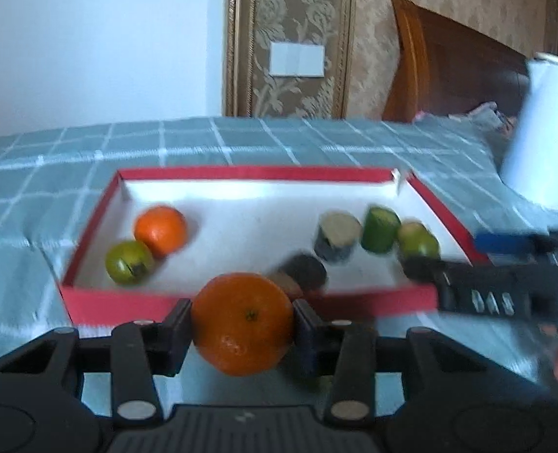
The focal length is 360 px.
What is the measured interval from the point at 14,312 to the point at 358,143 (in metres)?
0.552

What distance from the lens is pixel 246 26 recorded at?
2.556 ft

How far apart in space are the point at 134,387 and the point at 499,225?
1.487 ft

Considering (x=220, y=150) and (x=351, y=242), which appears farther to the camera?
(x=220, y=150)

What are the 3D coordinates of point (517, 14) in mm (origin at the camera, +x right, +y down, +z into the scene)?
(1513, -1270, 1589)

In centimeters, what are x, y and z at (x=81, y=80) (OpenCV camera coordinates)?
(-46.6, -35.1, 72.7)

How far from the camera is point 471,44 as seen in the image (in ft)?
4.282

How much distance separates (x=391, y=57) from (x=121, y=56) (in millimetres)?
912

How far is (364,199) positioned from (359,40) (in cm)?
88.1

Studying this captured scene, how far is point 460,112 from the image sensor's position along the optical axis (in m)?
1.321

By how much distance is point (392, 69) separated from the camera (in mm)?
1190

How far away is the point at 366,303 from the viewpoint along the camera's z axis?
230mm

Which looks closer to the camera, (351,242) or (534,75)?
(351,242)

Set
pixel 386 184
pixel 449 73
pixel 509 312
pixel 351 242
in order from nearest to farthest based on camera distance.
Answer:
1. pixel 509 312
2. pixel 351 242
3. pixel 386 184
4. pixel 449 73

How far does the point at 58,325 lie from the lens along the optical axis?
0.206 m

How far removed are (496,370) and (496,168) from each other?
2.176 feet

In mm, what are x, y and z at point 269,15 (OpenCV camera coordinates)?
(-14, -527, 804)

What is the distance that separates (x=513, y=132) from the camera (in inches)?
20.26

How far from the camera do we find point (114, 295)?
0.197 m

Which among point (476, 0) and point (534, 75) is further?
point (476, 0)

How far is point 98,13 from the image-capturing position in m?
0.668

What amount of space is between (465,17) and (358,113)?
83.2 cm

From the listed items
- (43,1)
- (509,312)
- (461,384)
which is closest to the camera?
(461,384)
